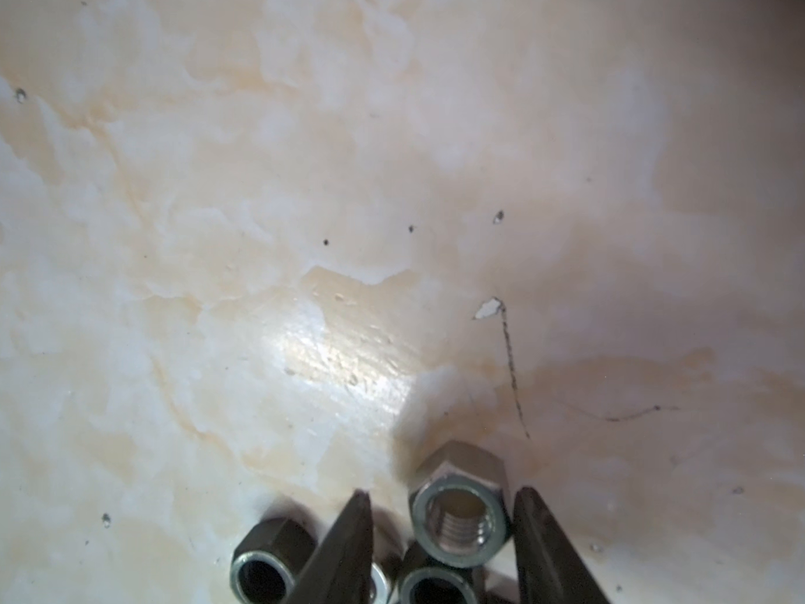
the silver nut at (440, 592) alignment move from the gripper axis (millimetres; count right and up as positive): 0, -27
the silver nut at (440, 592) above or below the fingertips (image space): below
